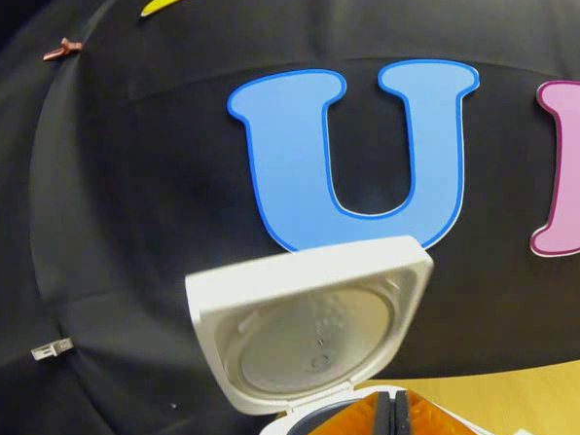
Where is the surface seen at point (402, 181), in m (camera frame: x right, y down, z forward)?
(0.143, -0.056, 0.385)

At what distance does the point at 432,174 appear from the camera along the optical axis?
370 millimetres

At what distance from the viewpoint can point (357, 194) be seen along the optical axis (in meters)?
0.407

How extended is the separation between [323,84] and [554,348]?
0.667m

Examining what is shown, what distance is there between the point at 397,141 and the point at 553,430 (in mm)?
588

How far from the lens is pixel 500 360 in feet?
1.383

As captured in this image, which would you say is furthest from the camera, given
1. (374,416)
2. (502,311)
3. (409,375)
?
(409,375)

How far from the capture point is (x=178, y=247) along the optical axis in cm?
51.3

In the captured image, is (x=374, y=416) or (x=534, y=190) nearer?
(x=374, y=416)

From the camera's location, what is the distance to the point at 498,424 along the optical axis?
0.323 m

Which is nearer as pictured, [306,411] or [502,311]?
[306,411]

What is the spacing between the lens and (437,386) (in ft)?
1.602

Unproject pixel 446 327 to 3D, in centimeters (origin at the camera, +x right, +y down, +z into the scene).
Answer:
(24.5, 20.2, 42.6)

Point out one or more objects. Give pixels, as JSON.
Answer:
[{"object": "raised lid", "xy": [306, 335]}]

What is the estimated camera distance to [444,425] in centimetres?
8.0

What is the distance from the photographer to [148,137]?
482 mm

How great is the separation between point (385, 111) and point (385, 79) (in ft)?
0.167

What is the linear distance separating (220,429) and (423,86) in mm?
866
